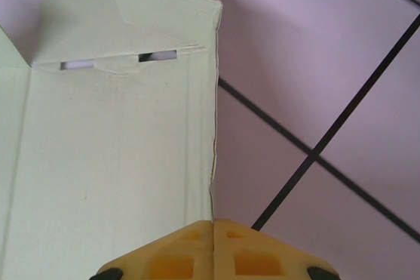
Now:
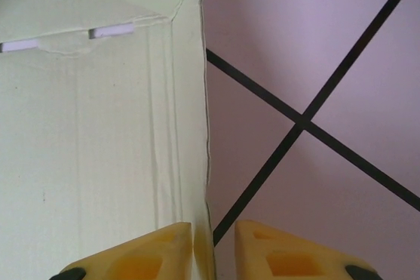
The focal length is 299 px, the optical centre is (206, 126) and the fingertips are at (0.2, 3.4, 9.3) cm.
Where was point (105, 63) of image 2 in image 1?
[150, 82]
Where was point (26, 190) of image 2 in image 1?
[72, 189]
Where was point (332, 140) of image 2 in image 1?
[335, 170]
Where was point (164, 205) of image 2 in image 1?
[193, 206]
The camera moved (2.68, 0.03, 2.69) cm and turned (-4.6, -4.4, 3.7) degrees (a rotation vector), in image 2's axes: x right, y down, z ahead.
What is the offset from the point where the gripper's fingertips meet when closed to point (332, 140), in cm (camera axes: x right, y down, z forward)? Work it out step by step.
Same point in image 1: (335, 170)
Lens distortion: small
Without the rotation = (335, 170) rotated by (4.6, 4.4, -3.7) degrees = (364, 138)
Shift in x = 364 − 332 = 32 px
Pixels from centre = 364 − 206 = 158 px
Depth = (focal length × move right − pixels from centre × move ahead) ÷ shift = (299 × 2.68 − 158 × 2.69) ÷ 32 = (801.32 − 425.02) ÷ 32 = 376.3 ÷ 32 = 11.8 cm
Right of the camera = (x − centre x) × depth ÷ focal length = (332 − 206) × 11.8 ÷ 299 = 5.0 cm
Down from the camera = (y − centre y) × depth ÷ focal length = (140 − 126) × 11.8 ÷ 299 = 0.6 cm
From the fingertips = (right, down, depth) − fingertips = (5.0, 0.6, 11.8) − (0.2, 3.4, 9.3) = (4.8, -2.8, 2.5) cm
Between the fingers? no
